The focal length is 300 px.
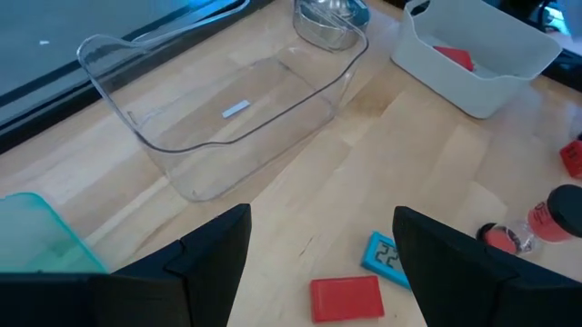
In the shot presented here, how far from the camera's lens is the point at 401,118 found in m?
0.410

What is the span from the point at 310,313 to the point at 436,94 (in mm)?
367

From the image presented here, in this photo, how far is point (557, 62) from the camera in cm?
49.0

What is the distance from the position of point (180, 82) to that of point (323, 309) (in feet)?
1.096

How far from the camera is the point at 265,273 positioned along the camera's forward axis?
0.277 metres

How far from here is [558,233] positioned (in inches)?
9.42

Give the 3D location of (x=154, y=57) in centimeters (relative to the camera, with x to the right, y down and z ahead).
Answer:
(-19.4, -15.1, 40.6)

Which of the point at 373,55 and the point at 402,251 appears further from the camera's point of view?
the point at 373,55

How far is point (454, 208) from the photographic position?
1.111 feet

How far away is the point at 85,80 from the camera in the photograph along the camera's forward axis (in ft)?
1.195

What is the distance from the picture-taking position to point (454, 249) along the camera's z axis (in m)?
0.071

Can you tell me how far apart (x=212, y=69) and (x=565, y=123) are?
1.756 feet

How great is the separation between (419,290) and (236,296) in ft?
0.699

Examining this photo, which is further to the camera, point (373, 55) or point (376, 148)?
point (373, 55)

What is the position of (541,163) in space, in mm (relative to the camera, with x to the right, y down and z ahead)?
(335, -4, 394)

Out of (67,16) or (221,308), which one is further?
(67,16)

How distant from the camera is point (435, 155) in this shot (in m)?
0.380

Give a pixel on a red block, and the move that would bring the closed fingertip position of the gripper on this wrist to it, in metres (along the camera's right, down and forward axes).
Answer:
(346, 298), offset (0.036, 0.097, 0.148)
